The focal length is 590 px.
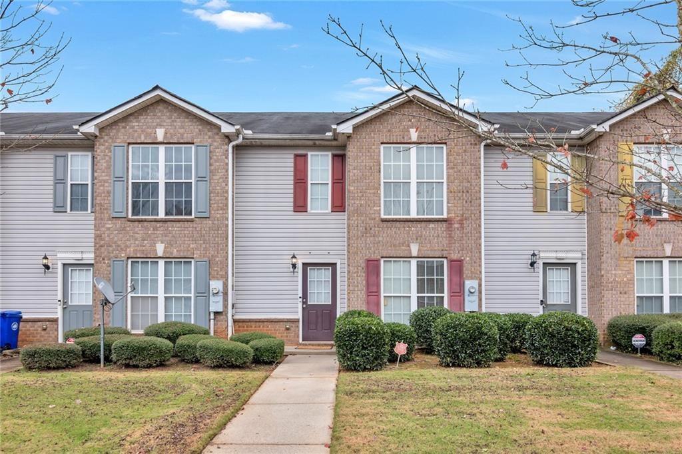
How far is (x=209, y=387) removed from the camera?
31.0 ft

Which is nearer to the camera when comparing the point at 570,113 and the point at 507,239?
the point at 507,239

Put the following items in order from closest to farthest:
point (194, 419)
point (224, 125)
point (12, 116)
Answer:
point (194, 419) → point (224, 125) → point (12, 116)

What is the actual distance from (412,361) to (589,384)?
3549 millimetres

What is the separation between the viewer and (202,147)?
14.9 metres

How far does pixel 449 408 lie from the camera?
7.80 meters

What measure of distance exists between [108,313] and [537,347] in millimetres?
10198

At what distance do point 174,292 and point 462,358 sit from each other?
7526 mm

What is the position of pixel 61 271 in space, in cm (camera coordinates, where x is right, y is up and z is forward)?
(-739, -117, 1564)

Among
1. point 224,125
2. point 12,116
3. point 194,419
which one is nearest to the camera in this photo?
point 194,419

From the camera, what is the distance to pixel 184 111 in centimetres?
1492

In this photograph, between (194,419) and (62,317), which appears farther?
(62,317)

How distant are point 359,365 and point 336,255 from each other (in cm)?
515

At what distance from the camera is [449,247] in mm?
14844

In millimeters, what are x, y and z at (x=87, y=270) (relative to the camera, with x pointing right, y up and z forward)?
(-6752, -1162, 15750)

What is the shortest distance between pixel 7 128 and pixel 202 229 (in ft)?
22.3

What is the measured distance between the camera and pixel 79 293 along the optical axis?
616 inches

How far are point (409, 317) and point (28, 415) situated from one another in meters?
9.05

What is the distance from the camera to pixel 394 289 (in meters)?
15.0

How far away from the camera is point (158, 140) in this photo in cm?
1485

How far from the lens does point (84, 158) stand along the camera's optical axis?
15.6 m

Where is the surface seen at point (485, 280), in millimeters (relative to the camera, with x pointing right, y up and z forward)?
(3860, -1428, 15750)

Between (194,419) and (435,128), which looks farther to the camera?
(435,128)
